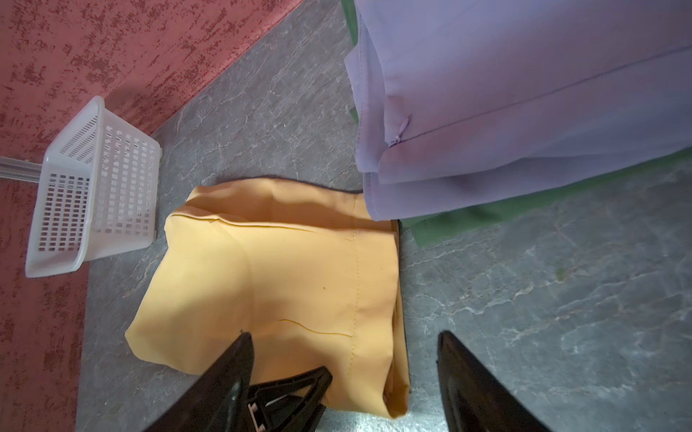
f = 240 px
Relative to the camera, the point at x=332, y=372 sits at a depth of 22.4 cm.
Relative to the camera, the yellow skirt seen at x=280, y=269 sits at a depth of 26.4 cm.
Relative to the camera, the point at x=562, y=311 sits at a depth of 16.1 cm.
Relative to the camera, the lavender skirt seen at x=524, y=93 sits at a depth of 13.1 cm.
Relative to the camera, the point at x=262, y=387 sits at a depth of 21.3 cm.
